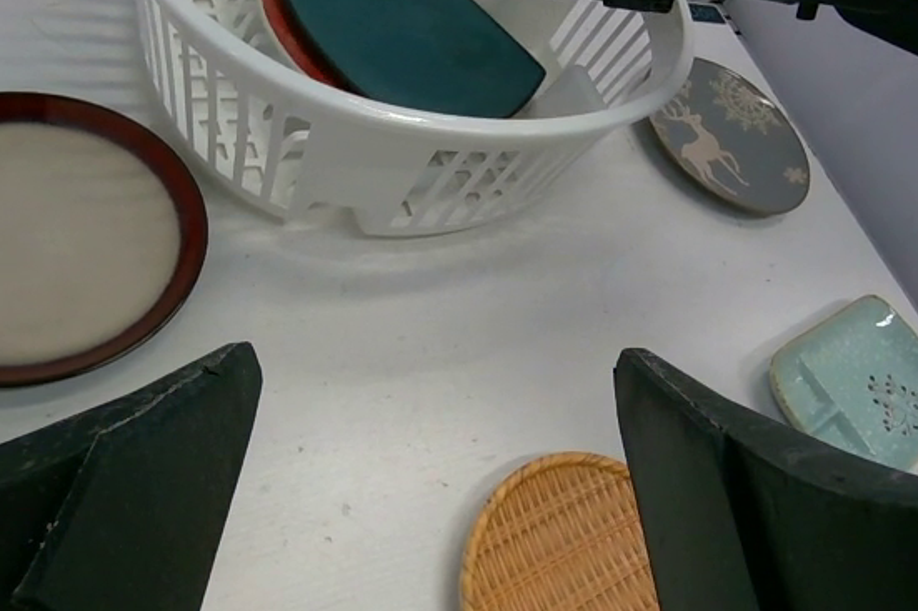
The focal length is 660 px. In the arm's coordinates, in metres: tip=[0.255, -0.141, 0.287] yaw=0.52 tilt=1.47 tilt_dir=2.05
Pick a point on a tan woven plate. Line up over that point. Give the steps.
Tan woven plate: at (560, 605)
Where the gripper would land: (265, 563)
Gap right in the picture ≈ 0.176 m
Gap up in the picture ≈ -0.013 m
Picture right, in the arm's axes = (cos(yaw), sin(yaw)) = (cos(0.52), sin(0.52)) = (0.868, 0.497)
Picture up, in the arm's axes = (-sin(yaw), cos(yaw)) = (-0.497, 0.868)
Move = gap right × picture right + gap up × picture up = 0.176 × (0.868, 0.497) + (-0.013) × (-0.497, 0.868) = (0.159, 0.076) m
Goal = tip + move = (0.255, -0.141) + (0.159, 0.076) = (0.414, -0.065) m
Distance to move = √(0.159² + 0.076²) = 0.176 m
Lined up to begin with (within 0.02 m)? 0.176 ≥ 0.02, so no
